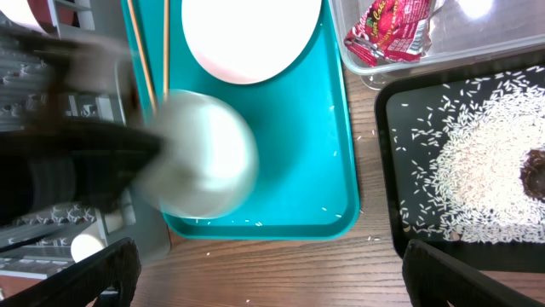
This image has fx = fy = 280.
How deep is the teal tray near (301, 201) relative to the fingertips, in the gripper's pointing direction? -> 22.4 centimetres
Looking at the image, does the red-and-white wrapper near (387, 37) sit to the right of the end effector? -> yes
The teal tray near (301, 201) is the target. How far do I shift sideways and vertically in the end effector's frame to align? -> right by 3.9 centimetres and down by 13.2 centimetres
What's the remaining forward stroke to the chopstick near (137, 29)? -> 37.3 centimetres
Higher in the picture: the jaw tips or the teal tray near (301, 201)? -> the teal tray near (301, 201)
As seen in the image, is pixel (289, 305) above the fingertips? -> no
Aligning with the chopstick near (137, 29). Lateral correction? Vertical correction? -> left by 19.9 centimetres and up by 6.8 centimetres
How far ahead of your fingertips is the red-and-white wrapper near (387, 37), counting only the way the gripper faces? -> 16.1 centimetres
